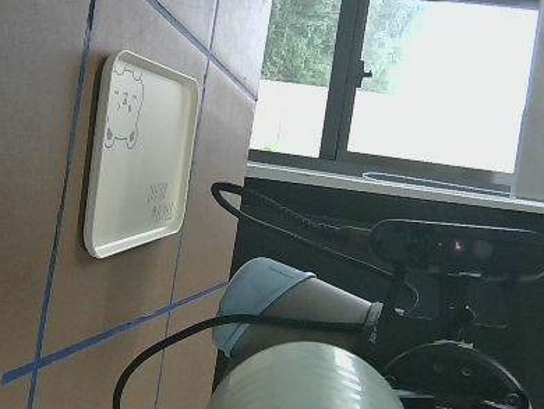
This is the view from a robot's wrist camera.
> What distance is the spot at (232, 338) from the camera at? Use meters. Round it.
Approx. 0.45 meters
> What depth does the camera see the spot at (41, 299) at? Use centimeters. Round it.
Approx. 60 centimeters
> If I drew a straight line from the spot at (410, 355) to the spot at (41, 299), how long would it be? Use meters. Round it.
Approx. 0.39 meters
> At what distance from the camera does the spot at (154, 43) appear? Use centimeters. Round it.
Approx. 78 centimeters
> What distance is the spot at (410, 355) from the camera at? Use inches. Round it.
Approx. 13 inches
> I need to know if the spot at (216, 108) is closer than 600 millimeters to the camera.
No
